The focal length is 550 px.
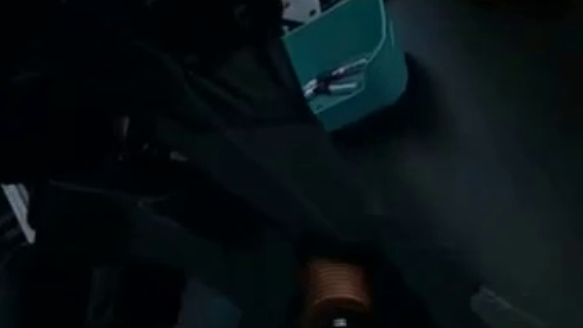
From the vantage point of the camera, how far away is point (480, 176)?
1.231 feet

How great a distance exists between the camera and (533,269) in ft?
1.04

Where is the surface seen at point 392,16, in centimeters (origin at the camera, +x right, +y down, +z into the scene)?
(10.1, -14.7, 54.6)

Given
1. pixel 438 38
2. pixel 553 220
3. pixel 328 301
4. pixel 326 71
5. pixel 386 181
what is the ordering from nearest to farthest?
pixel 328 301
pixel 553 220
pixel 386 181
pixel 438 38
pixel 326 71

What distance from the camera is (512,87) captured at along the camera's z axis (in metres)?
0.40

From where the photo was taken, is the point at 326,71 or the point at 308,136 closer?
the point at 308,136

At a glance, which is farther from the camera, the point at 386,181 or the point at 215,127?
the point at 386,181

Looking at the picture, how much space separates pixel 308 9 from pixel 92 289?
503 mm

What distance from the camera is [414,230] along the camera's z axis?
1.258ft

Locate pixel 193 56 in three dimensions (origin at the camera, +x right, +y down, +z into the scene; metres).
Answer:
(-0.023, -0.025, 0.129)

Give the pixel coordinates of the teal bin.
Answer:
(350, 73)

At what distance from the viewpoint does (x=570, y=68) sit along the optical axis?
0.38 meters

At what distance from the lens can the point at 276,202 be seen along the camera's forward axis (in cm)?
10.3

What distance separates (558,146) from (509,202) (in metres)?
0.05

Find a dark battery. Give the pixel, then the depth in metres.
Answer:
(335,306), 0.087 metres

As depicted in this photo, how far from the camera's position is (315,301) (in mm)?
87

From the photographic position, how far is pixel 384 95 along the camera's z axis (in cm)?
45.6

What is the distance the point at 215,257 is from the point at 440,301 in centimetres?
5.7
